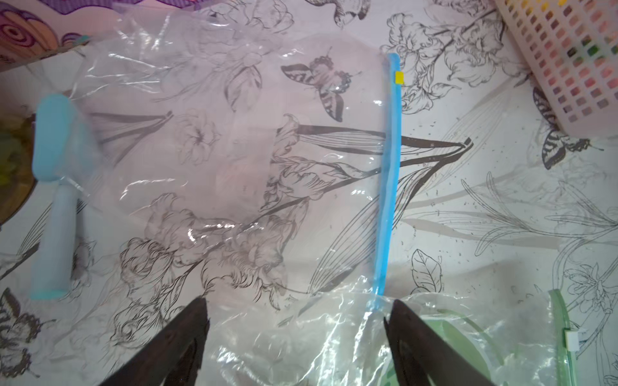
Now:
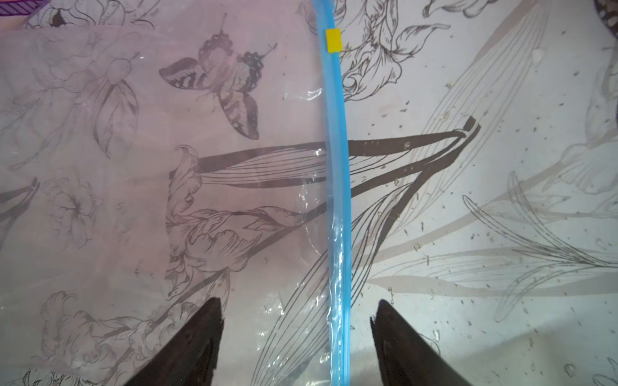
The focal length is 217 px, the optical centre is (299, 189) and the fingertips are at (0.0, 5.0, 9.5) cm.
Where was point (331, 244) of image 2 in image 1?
[383, 192]
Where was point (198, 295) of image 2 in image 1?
[283, 211]
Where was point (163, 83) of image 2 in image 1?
[282, 74]
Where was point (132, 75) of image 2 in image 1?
[261, 64]
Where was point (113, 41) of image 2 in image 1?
[252, 41]
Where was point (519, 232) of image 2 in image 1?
[491, 205]
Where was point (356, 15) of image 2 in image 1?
[410, 69]
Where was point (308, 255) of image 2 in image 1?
[364, 198]
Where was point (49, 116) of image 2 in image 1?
[192, 74]
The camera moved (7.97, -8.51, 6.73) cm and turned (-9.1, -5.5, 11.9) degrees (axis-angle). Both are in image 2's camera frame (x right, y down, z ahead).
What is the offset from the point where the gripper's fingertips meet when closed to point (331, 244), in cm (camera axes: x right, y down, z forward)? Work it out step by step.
Same point in image 1: (383, 192)
Lens distortion: small
Corrected for the turn = (383, 192) rotated by (9.1, 5.5, -11.9) degrees = (405, 136)
Shift in y = 136 - 244 = -108 px
Pixels from centre = 136 - 189 = -53 px
Depth = (focal length * move down - pixels from centre * move ahead) / shift = (217 * (-8.51) - (-53) * 6.73) / (-108) = (-1846.67 - (-356.69)) / (-108) = -1489.98 / (-108) = 13.8 cm
Right of the camera: about 2.1 cm
Down from the camera: about 3.3 cm
Offset = (right, down, depth) - fingertips = (2.1, 3.3, 13.8) - (0.0, 5.0, 9.5) = (2.1, -1.7, 4.3) cm
Between the fingers? no
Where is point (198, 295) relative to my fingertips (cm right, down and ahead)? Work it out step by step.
Same point in image 1: (283, 211)
Lens distortion: small
Corrected for the turn = (283, 211) rotated by (9.1, 5.5, -11.9) degrees = (305, 177)
Shift in y = 177 - 295 = -118 px
Pixels from centre = 177 - 189 = -12 px
Depth = (focal length * move down - pixels from centre * move ahead) / shift = (217 * (-8.51) - (-12) * 6.73) / (-118) = (-1846.67 - (-80.76)) / (-118) = -1765.91 / (-118) = 15.0 cm
Right of the camera: about -7.0 cm
Down from the camera: about 6.9 cm
Offset = (right, down, depth) - fingertips = (-7.0, 6.9, 15.0) - (0.0, 5.0, 9.5) = (-7.0, 1.9, 5.5) cm
Between the fingers? no
